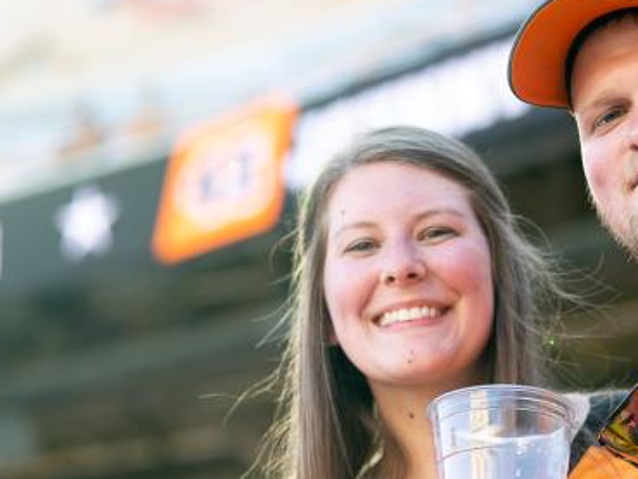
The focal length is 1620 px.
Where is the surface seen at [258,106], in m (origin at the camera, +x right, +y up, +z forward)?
(-0.35, 0.77, 9.46)

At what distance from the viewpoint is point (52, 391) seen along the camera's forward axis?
12.2 m

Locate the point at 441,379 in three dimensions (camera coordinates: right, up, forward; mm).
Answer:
(165, -189, 2176)

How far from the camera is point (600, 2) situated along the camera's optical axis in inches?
67.0

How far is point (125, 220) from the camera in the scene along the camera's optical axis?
390 inches

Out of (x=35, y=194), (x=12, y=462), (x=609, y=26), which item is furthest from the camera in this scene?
(x=12, y=462)

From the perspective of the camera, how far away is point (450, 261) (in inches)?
85.3

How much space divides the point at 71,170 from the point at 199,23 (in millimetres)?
3294

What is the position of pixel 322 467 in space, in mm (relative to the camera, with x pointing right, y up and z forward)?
(5, -316, 2242)

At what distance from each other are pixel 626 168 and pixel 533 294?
728 mm

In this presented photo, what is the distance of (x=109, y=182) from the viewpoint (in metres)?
10.1

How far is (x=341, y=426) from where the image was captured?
231 cm

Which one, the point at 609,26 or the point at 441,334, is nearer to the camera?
the point at 609,26

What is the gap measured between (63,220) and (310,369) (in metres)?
8.08

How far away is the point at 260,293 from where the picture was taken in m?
12.2

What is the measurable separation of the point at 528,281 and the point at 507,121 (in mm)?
6168

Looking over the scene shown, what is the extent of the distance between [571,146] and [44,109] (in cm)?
660

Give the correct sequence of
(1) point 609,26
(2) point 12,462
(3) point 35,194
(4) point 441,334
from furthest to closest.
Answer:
(2) point 12,462, (3) point 35,194, (4) point 441,334, (1) point 609,26

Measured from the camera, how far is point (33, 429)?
13.1 m

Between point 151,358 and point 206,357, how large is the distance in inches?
16.1

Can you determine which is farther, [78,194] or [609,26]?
[78,194]

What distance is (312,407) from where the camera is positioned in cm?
230

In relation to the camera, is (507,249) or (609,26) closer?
(609,26)
